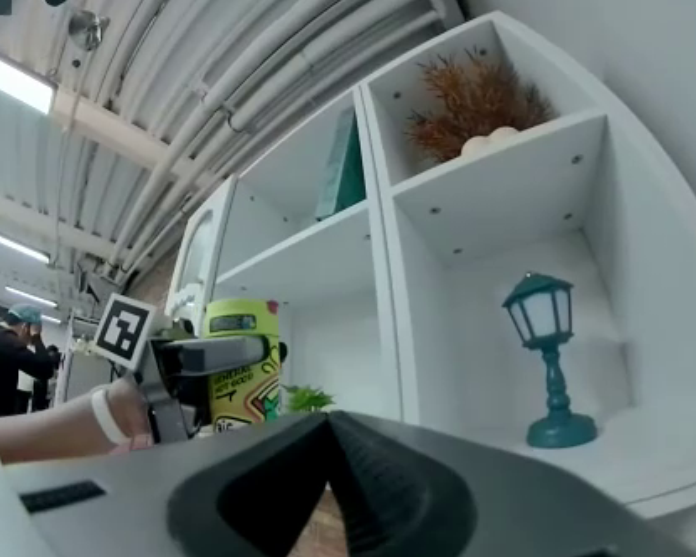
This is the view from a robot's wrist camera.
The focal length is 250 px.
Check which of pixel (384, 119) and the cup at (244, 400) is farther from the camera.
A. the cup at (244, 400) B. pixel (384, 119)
B.
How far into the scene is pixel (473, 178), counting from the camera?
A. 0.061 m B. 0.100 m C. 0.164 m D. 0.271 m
D.
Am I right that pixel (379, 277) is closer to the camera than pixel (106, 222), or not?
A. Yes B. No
A.
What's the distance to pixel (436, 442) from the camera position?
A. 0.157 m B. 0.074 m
B.
